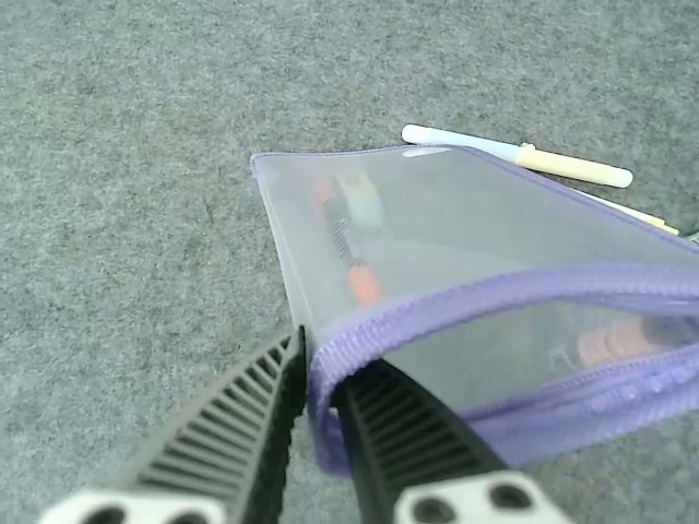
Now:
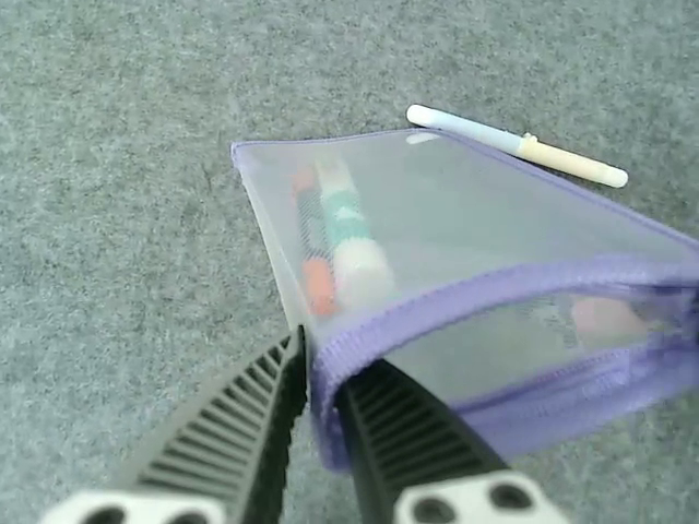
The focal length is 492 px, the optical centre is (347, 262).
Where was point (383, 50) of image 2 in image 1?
[374, 79]
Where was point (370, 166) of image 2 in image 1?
[369, 180]
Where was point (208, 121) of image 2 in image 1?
[207, 158]
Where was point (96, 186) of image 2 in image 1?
[100, 227]
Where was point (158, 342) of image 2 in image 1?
[165, 379]
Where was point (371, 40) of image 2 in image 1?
[361, 72]
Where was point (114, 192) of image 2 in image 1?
[117, 232]
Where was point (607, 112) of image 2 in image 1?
[602, 118]
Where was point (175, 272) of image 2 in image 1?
[180, 306]
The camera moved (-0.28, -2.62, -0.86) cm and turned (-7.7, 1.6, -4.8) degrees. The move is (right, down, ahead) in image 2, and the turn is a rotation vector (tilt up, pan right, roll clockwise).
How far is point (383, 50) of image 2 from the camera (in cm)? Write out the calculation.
Match in image 1: (374, 79)
Lens distortion: small
Without the rotation = (374, 79) rotated by (7.7, -1.6, 4.8) degrees = (380, 2)
Shift in y = 2 - 50 = -48 px
Pixels from centre = 2 - 262 = -260 px
Depth = (focal length * move down - pixels from centre * move ahead) / shift = (492 * (-2.62) - (-260) * (-0.86)) / (-48) = (-1289.04 - 223.6) / (-48) = -1512.64 / (-48) = 31.5 cm
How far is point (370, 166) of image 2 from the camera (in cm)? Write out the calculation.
Match in image 1: (369, 180)
Lens distortion: small
Without the rotation = (369, 180) rotated by (7.7, -1.6, 4.8) degrees = (366, 112)
Shift in y = 112 - 166 = -54 px
Pixels from centre = 112 - 262 = -150 px
Depth = (focal length * move down - pixels from centre * move ahead) / shift = (492 * (-2.62) - (-150) * (-0.86)) / (-54) = (-1289.04 - 129) / (-54) = -1418.04 / (-54) = 26.3 cm
